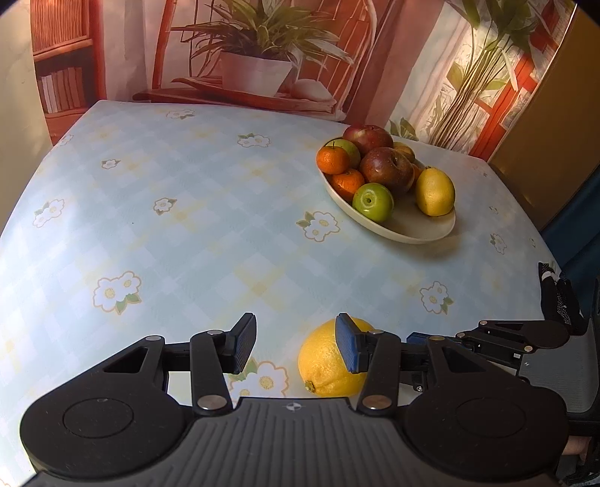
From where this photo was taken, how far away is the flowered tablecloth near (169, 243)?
24.0 centimeters
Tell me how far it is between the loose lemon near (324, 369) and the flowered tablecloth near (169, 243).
17.4 centimeters
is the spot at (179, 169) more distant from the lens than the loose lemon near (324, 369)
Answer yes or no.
yes
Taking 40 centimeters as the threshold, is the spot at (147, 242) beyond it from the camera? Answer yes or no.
no
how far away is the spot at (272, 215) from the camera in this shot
28.7 centimeters
